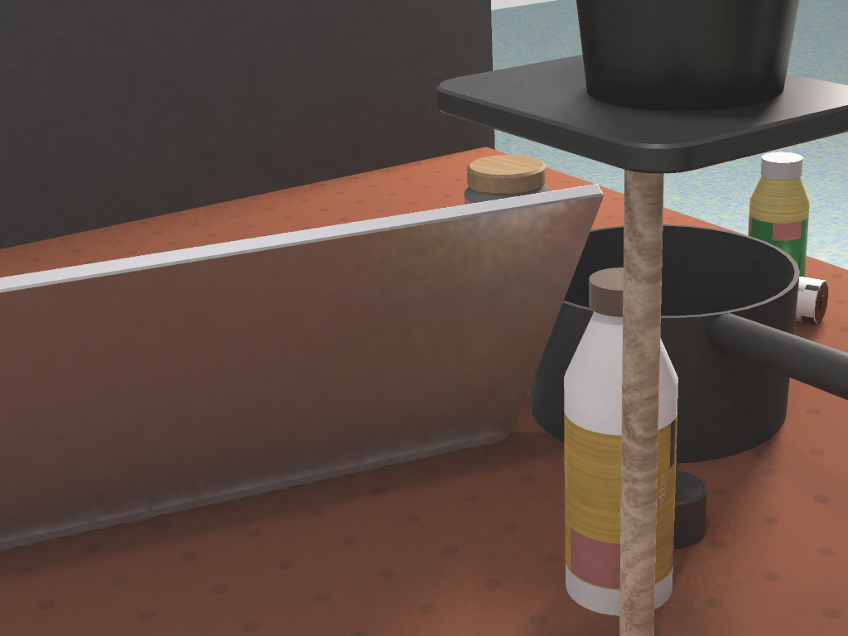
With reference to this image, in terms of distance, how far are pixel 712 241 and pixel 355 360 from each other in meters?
0.312

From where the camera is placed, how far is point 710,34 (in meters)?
0.366

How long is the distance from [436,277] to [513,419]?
178 mm

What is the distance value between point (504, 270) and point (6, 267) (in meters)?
0.655

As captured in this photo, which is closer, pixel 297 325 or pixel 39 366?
pixel 39 366

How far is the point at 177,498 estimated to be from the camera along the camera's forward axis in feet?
2.455

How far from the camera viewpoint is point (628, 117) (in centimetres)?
37.4

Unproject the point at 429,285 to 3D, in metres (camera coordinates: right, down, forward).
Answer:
(0.003, -0.016, 0.658)

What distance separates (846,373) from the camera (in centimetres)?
62.3

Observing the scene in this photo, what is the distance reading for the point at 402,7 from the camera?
1374 mm

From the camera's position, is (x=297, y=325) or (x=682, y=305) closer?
(x=297, y=325)

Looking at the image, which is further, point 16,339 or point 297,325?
point 297,325

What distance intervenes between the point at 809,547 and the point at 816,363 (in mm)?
110

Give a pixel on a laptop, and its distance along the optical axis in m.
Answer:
(273, 359), 0.667 m

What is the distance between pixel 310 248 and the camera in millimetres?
603

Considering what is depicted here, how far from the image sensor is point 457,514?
74.2 centimetres

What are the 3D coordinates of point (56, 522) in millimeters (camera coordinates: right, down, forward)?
(-203, 113, 726)

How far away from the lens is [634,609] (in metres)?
0.472
